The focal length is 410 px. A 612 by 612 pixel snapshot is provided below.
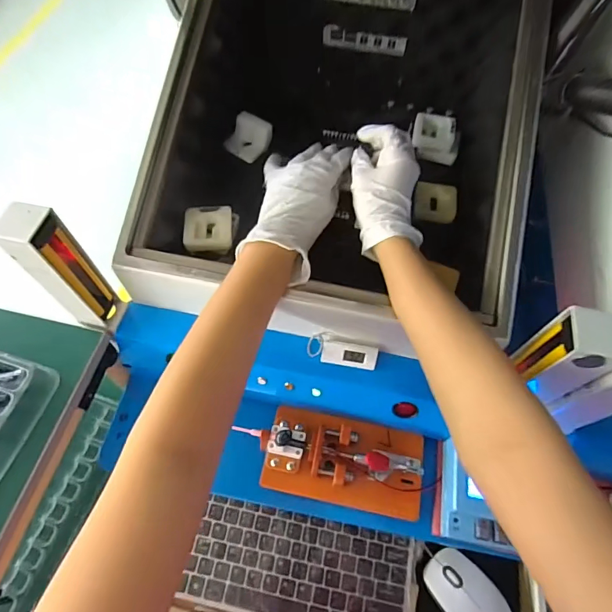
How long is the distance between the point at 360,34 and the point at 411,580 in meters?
0.68

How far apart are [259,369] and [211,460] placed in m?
0.16

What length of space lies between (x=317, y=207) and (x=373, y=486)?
11.63 inches

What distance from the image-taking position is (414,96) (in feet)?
2.00

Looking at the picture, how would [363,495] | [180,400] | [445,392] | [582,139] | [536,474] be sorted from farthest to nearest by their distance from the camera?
[582,139]
[363,495]
[445,392]
[180,400]
[536,474]

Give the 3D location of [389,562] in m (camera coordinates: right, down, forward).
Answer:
(0.094, 0.288, 0.465)

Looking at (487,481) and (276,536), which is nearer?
(487,481)

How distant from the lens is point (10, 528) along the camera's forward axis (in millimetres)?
354

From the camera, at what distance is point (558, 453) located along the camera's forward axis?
0.25 metres

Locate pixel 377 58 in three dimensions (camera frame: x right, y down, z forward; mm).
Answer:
(99, -345, 578)

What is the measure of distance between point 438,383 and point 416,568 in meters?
0.28

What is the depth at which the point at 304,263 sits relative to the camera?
0.40 m

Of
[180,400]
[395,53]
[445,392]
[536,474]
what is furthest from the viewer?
[395,53]

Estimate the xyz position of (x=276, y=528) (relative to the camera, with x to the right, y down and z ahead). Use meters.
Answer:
(-0.034, 0.258, 0.482)

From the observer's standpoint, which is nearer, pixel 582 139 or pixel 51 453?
pixel 51 453

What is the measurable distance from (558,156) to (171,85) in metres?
0.47

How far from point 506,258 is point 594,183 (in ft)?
0.53

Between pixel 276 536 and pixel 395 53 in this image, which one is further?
pixel 395 53

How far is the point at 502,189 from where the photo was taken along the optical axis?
1.353ft

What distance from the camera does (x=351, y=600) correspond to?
1.493 ft

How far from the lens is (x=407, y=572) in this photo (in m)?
0.46

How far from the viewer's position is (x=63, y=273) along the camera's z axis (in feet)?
1.19

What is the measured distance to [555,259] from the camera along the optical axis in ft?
1.66
